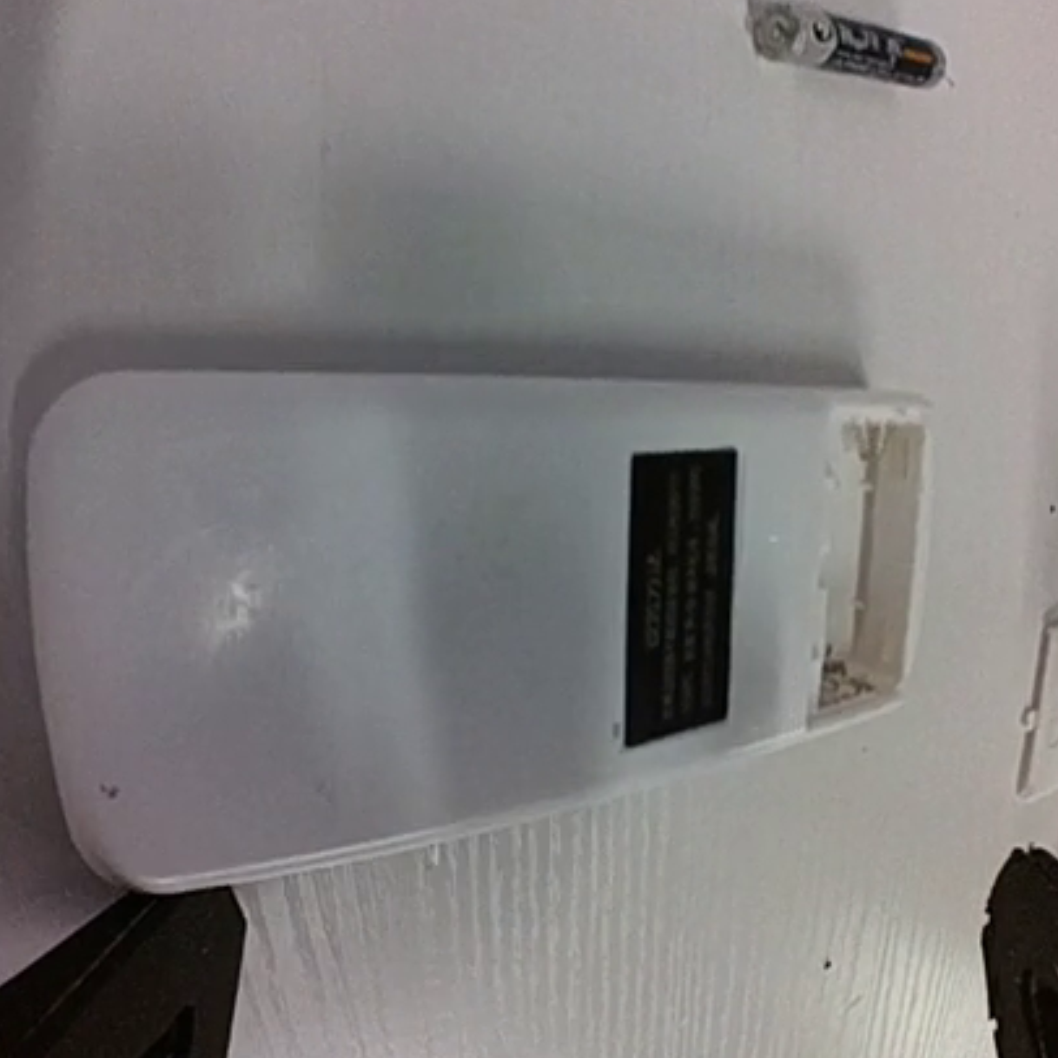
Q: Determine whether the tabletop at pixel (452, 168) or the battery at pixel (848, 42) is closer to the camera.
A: The tabletop.
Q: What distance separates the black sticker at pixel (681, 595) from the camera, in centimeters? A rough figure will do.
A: 11 centimeters.
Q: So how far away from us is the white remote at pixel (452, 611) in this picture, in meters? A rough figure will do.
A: 0.09 meters.
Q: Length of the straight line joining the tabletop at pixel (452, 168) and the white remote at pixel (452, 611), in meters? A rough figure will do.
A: 0.05 meters.
